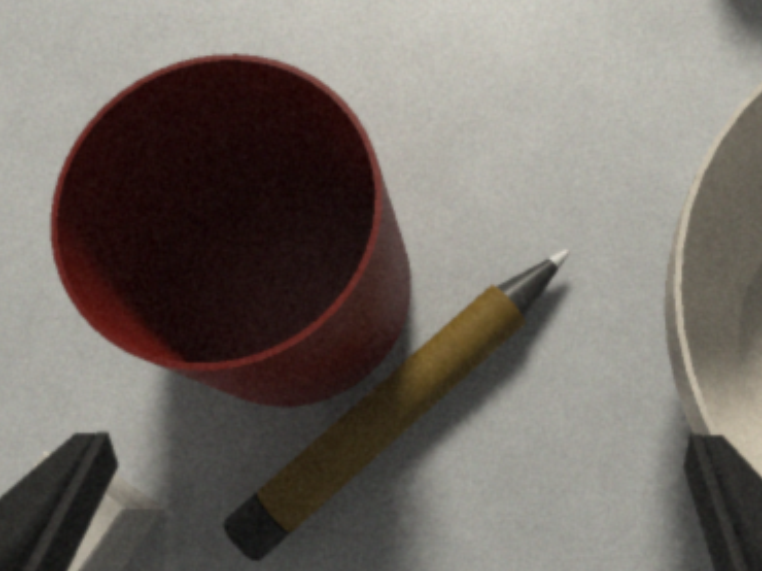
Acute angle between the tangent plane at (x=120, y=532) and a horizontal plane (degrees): 89
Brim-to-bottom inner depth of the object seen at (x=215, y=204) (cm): 7.4
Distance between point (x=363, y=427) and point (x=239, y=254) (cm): 7.7
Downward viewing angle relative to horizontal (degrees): 73
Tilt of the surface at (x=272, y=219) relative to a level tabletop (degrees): 0
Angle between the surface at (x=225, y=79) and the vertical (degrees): 0
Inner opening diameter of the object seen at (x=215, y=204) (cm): 8.1
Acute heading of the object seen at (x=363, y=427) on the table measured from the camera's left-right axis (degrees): 40
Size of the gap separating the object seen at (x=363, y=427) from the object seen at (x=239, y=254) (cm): 0.6
